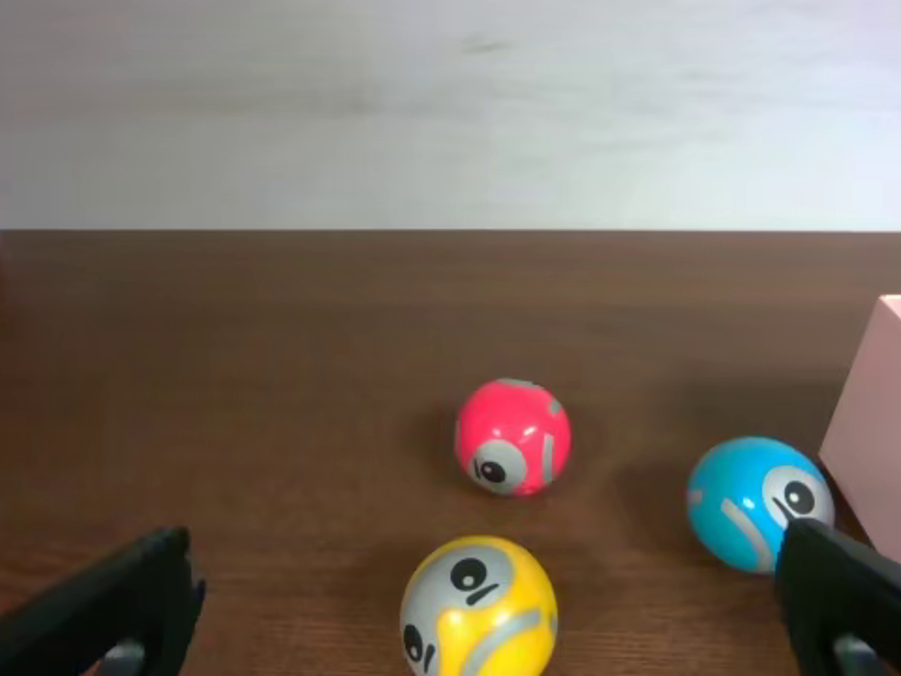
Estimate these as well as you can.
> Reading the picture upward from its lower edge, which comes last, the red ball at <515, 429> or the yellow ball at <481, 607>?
the red ball
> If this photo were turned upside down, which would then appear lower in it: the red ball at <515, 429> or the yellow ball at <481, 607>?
the red ball
